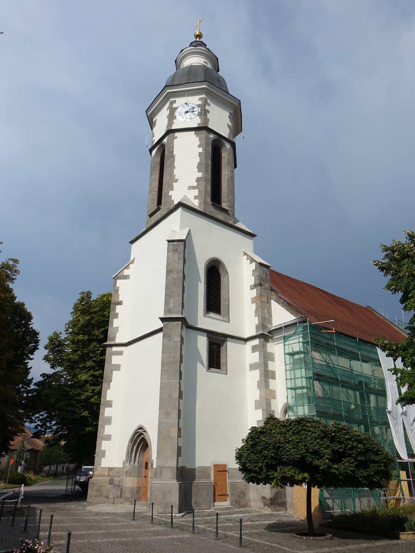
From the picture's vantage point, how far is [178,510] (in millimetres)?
13375

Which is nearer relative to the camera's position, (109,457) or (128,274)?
(109,457)

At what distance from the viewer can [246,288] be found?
19.5m

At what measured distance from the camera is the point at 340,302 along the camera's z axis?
2688cm

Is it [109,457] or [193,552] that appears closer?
[193,552]

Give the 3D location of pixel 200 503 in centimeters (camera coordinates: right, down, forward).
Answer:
(-22, 750, 1454)

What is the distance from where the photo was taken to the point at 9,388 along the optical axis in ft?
59.1

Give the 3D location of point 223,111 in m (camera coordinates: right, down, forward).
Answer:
(0.86, -8.67, 23.09)

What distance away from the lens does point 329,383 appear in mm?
16875

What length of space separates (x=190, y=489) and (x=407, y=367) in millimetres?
7988

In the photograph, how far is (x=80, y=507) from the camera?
15953 millimetres

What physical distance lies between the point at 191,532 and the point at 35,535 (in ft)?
11.7

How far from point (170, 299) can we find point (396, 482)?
11765mm

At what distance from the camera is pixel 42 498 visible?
19953mm

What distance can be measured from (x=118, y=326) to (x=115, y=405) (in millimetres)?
3442

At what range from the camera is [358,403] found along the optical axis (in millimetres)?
17641

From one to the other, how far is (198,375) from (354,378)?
6829mm

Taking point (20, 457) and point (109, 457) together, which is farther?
point (20, 457)

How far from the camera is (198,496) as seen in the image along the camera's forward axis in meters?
14.6

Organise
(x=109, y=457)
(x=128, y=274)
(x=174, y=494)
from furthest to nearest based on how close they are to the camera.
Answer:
(x=128, y=274)
(x=109, y=457)
(x=174, y=494)

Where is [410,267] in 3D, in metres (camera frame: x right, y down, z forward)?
(6.59, -0.31, 14.30)

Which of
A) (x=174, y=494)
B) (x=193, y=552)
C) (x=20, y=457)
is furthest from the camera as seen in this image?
(x=20, y=457)

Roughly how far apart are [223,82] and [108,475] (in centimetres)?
2064
